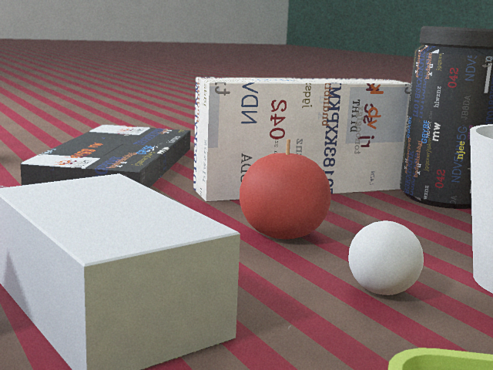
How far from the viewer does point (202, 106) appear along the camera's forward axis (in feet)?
1.596

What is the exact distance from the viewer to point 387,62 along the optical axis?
242.8 cm

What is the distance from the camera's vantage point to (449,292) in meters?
0.343

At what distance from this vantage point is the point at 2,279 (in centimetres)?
32.2

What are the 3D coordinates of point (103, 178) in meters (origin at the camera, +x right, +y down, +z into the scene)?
(-0.080, -0.004, 0.346)

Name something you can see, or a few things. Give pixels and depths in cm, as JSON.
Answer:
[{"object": "box", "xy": [110, 155], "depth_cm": 53.9}, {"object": "ball", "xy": [386, 257], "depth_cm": 31.6}]

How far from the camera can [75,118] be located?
0.849 meters

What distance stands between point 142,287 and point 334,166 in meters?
0.306

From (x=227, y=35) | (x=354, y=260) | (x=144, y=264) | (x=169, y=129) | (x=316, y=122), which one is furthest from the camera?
(x=227, y=35)

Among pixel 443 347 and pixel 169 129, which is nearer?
pixel 443 347

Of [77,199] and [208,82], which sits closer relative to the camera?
[77,199]

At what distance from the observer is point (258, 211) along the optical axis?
393 millimetres

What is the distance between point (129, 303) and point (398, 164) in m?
0.358

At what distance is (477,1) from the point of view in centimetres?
265.5

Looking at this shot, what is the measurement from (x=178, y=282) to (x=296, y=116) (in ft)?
0.886

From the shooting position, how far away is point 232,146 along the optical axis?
1.592 feet

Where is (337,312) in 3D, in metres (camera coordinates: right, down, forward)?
(0.046, 0.065, 0.313)

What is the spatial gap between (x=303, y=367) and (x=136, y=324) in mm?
73
